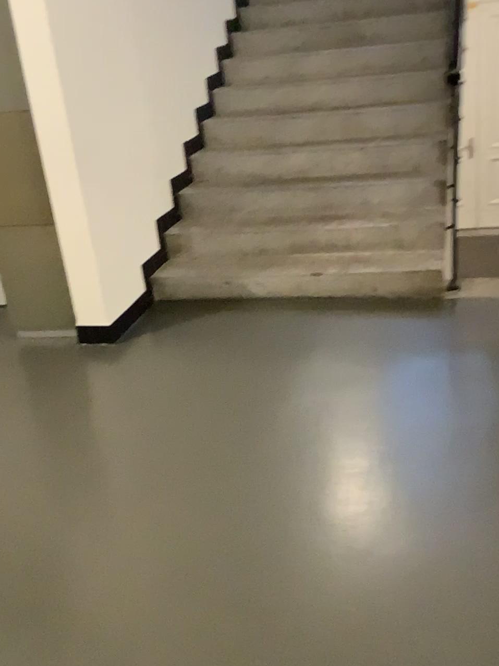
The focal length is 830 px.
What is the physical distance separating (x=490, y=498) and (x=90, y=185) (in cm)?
230

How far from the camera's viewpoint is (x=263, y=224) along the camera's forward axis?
4.59 metres

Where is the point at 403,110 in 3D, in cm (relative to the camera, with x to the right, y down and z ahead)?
(92, -132, 494)

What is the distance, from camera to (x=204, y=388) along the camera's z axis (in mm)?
3358

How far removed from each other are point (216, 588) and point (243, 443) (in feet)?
2.49

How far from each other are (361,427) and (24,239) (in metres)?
1.92

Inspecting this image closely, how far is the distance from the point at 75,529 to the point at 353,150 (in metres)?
3.09

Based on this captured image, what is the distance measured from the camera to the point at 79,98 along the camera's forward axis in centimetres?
367

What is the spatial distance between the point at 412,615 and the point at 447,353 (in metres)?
1.57

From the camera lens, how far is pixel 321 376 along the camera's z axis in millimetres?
3336

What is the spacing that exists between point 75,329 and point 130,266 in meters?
0.40

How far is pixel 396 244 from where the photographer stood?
14.1 feet

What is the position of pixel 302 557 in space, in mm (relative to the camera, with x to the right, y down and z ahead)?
(149, 629, 2308)

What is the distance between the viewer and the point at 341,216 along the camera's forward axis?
452 centimetres

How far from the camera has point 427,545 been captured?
2.29m

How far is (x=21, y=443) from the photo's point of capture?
3.09 metres

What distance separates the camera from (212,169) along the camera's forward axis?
5.01 metres

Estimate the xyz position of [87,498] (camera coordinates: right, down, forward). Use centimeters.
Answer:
(-53, 54, 269)
